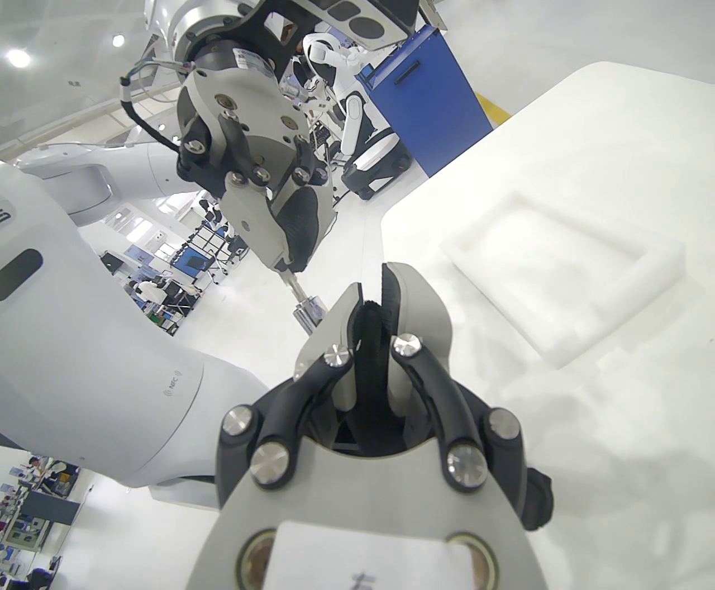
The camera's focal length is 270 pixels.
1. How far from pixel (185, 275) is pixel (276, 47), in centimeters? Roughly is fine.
615 cm
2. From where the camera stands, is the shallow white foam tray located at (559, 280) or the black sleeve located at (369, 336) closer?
the black sleeve
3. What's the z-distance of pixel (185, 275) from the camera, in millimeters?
5269 mm
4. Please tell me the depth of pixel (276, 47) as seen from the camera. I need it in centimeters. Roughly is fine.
17 cm
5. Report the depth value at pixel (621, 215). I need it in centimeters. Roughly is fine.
31 cm
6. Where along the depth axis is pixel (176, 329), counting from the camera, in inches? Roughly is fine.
198 in
